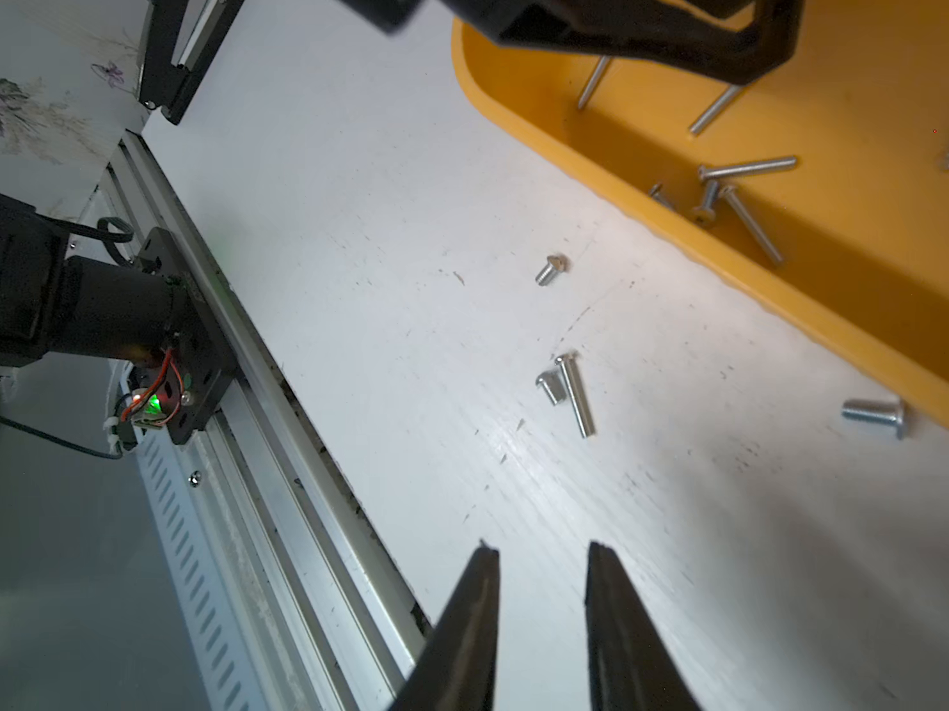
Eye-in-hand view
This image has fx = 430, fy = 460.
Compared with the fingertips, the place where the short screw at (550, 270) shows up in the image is higher.
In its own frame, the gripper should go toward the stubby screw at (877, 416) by 0.103 metres to the right and 0.007 metres up.
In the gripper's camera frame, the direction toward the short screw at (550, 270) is up.
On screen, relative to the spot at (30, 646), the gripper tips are higher.
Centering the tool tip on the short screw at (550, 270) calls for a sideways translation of 0.007 metres to the right.
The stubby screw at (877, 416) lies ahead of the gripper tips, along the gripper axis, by 0.043 metres.
